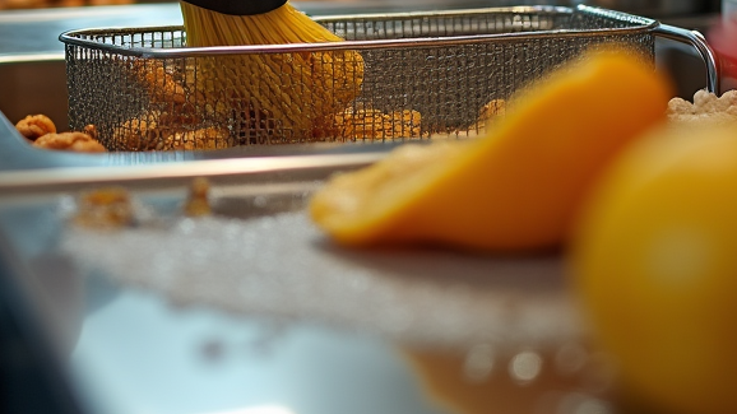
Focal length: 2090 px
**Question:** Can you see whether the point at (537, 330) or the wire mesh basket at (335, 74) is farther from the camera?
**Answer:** The wire mesh basket at (335, 74)

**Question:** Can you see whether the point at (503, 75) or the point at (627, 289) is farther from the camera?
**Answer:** The point at (503, 75)

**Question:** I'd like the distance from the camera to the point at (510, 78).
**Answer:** 0.864 m

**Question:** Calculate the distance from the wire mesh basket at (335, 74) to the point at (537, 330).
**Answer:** 0.263 m

